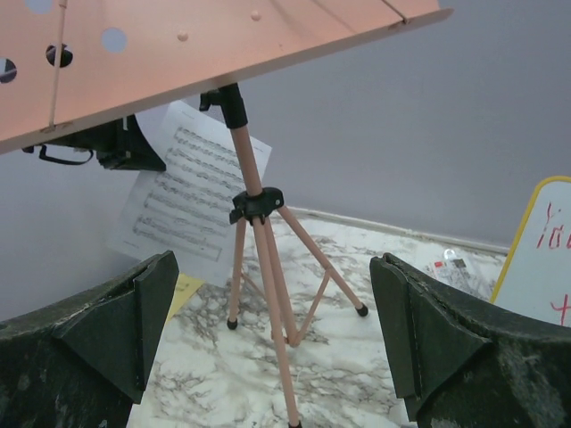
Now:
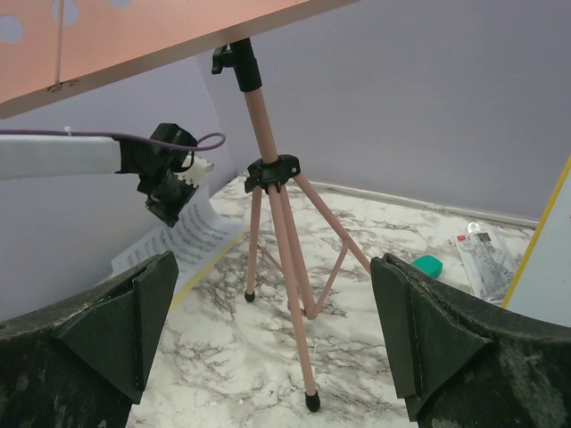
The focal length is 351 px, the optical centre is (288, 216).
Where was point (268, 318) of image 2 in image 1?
[251, 346]
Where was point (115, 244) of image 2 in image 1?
[94, 271]
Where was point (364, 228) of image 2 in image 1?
[345, 254]
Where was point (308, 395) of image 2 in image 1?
[291, 425]
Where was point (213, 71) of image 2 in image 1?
[201, 109]
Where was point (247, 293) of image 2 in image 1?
[230, 321]
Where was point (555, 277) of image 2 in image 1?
[525, 304]
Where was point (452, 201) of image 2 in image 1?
[429, 228]
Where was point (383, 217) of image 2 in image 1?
[363, 243]
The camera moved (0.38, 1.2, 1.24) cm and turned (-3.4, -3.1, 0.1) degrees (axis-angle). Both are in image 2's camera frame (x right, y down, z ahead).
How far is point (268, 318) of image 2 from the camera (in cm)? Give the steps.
Same point in image 1: (251, 346)
Lens distortion: small
With the camera's turn undone = (251, 346) rotated by (3.4, 3.1, -0.1) degrees = (271, 322)
Parallax in y = 322 - 318 = 4 px, too small to triangulate
Depth: about 61.5 cm
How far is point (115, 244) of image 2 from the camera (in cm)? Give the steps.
Same point in image 1: (94, 271)
Lens distortion: small
With the camera's turn undone = (94, 271) rotated by (3.4, 3.1, -0.1) degrees = (119, 249)
Parallax in y = 249 - 244 = 5 px, too small to triangulate
Depth: about 86.4 cm
